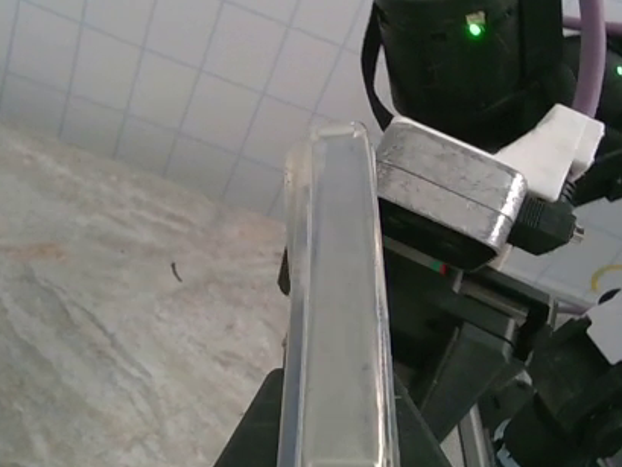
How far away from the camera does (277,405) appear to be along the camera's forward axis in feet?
0.260

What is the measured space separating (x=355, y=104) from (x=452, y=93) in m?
0.480

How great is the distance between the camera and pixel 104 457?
41.0cm

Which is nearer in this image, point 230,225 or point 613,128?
point 613,128

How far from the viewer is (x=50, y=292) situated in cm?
49.9

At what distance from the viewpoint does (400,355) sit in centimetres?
23.8

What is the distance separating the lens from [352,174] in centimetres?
8.7

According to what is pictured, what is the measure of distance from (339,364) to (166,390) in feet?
1.413

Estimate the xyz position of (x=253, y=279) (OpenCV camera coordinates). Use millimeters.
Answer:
(-58, 45, 610)

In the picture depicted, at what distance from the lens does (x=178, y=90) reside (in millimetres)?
703

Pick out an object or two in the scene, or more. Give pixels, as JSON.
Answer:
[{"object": "clear case", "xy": [332, 314]}]

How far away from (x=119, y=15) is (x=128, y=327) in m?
0.363

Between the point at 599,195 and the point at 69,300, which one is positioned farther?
the point at 69,300

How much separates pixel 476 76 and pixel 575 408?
13.11 inches

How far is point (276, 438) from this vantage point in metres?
0.072

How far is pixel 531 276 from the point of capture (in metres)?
0.822

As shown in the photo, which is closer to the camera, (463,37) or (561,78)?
(463,37)

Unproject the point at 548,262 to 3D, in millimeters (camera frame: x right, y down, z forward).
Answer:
(323, 39, 808)
